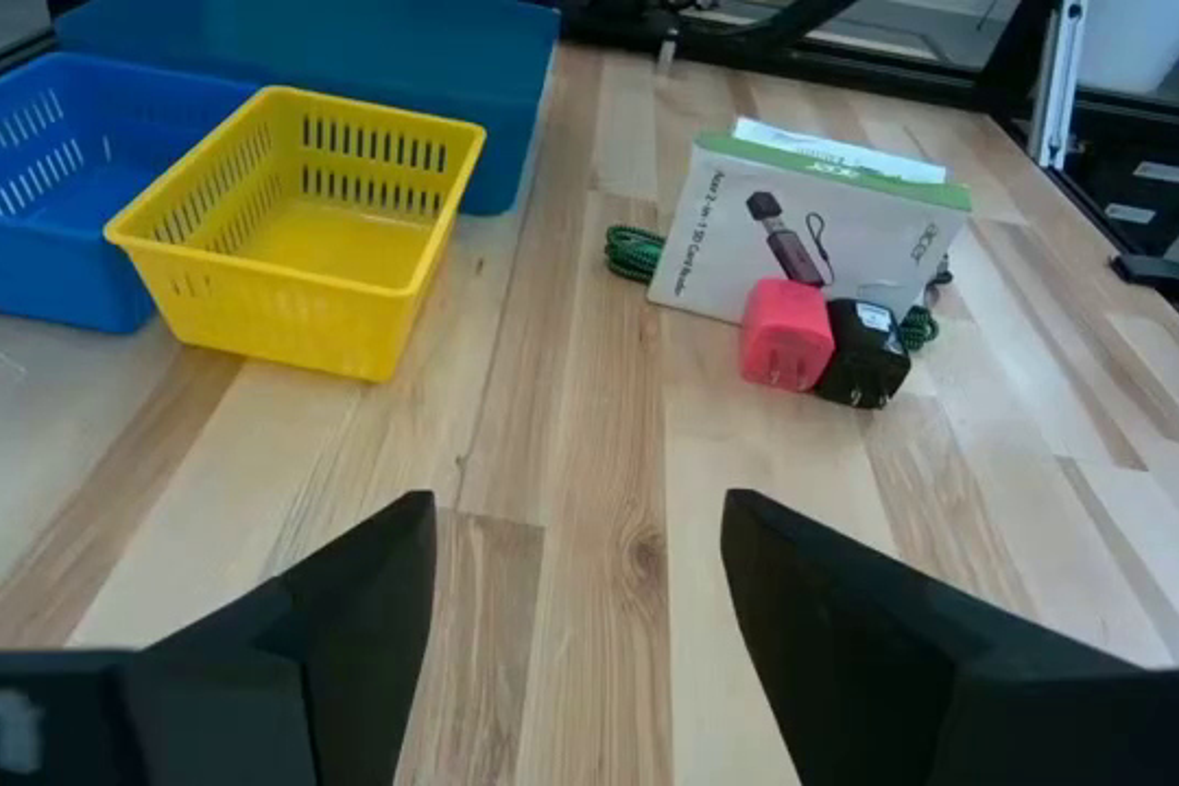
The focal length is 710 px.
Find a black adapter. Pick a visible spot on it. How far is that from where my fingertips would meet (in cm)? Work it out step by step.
Where the fingertips would meet: at (588, 523), depth ≈ 11.0 cm
Black adapter: at (870, 367), depth ≈ 29.7 cm
Ahead = object depth − fingertip depth = 29.7 − 11.0 = 18.7 cm
Right of the fingertips ≈ 13.7 cm
Down from the fingertips ≈ -3.3 cm
Total distance = √(ahead² + right² + down²) = √(18.7² + 13.7² + (-3.3)²) = 23.4 cm
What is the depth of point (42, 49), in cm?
44.4
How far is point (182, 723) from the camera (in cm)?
4.2
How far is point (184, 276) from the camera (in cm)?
24.9
